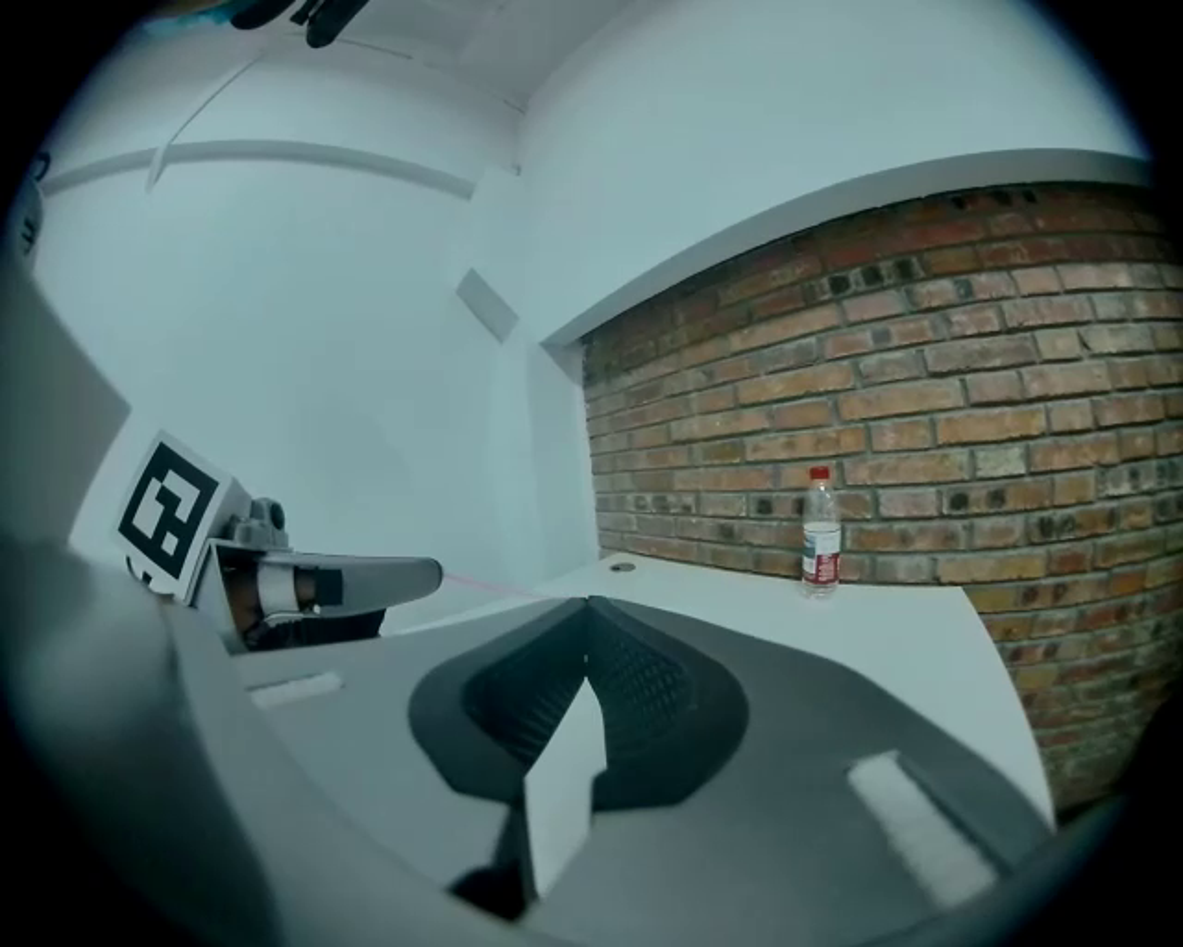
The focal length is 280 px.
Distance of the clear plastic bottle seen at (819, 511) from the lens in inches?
Approx. 14.9 inches
